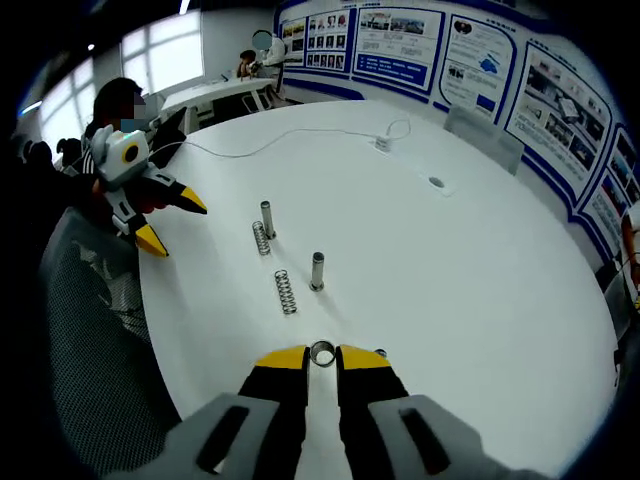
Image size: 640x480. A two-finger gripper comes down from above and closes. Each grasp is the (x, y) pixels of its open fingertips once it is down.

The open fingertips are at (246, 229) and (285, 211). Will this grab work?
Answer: Yes

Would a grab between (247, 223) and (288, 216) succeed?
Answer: Yes

